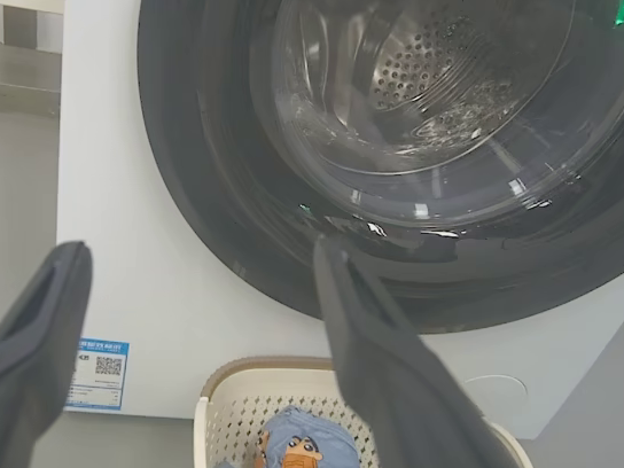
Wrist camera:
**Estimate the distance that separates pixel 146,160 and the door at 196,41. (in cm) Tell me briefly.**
The real-world distance between pixel 146,160 and the door at 196,41 is approximately 11.2 centimeters.

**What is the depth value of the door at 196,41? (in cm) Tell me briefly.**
The door at 196,41 is at a depth of 37.1 centimeters.

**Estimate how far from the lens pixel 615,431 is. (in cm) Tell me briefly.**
Pixel 615,431 appears at a camera distance of 84.3 centimeters.

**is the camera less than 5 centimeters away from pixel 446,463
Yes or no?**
No.

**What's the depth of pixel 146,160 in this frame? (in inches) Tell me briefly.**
The camera sees pixel 146,160 at a depth of 17.2 inches.

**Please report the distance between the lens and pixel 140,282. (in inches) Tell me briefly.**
From where the picture was taken, pixel 140,282 is about 19.9 inches away.

